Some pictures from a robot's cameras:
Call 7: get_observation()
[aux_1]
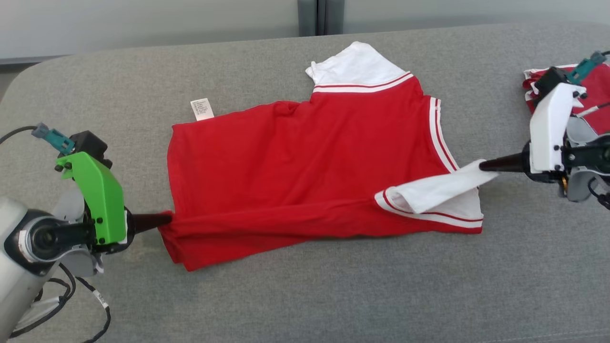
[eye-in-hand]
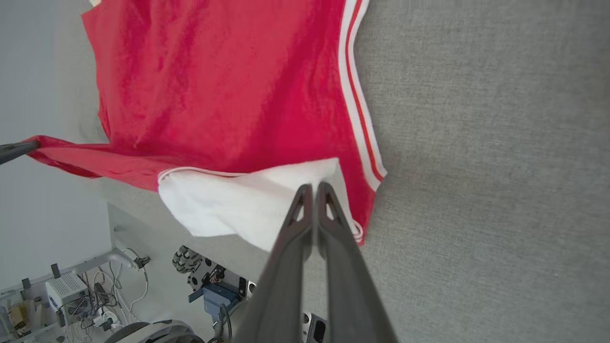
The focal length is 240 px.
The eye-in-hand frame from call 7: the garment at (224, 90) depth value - 20.9 centimetres
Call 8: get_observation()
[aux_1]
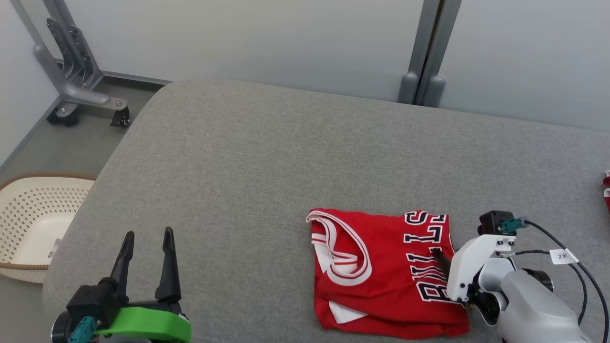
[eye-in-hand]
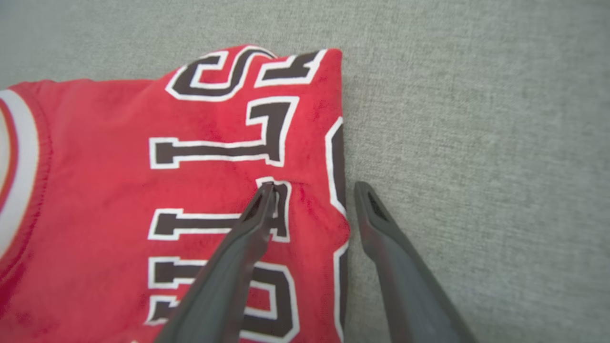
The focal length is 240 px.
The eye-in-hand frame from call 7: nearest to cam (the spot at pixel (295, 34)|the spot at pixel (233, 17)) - The spot at pixel (295, 34)
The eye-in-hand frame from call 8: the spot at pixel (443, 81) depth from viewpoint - 10.2 centimetres
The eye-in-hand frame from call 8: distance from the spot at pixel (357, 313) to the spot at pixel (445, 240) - 4.3 centimetres
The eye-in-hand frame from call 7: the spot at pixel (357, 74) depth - 16.5 centimetres
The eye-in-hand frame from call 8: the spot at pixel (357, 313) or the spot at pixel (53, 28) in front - The spot at pixel (357, 313)
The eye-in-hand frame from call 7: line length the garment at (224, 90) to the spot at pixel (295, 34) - 8.1 centimetres
